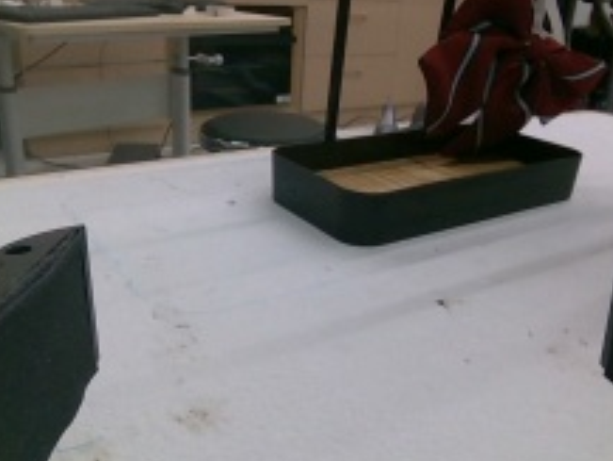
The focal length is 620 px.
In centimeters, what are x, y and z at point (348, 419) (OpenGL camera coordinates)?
(1.4, -6.2, -20.2)

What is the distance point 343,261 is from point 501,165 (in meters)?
0.197

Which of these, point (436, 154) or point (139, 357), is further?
point (436, 154)

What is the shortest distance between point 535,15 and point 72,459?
1.262 ft

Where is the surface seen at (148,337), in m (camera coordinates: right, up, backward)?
(-0.062, -0.042, -0.240)

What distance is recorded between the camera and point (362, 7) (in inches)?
96.06

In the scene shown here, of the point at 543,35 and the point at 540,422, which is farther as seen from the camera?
the point at 543,35

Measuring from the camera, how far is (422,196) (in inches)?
13.37

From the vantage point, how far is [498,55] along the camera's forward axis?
16.14 inches

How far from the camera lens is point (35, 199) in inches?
14.84

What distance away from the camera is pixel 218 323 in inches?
9.98

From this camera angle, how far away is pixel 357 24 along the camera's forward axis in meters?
2.457

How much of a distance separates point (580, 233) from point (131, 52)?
141.4cm

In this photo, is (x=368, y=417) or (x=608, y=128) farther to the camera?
(x=608, y=128)

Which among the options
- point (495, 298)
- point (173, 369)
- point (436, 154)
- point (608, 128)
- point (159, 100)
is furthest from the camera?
point (159, 100)

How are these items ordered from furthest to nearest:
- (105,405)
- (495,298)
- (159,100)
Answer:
(159,100) → (495,298) → (105,405)

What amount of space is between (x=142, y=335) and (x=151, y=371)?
0.084ft

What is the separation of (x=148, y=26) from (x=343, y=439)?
1.116 m

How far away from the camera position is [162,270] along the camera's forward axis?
0.973ft

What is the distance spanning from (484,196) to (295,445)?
9.00 inches

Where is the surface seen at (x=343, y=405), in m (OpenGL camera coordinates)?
(0.012, -0.060, -0.209)

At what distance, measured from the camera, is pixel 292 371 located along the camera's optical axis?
8.84 inches

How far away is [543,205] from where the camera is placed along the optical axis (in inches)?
16.25
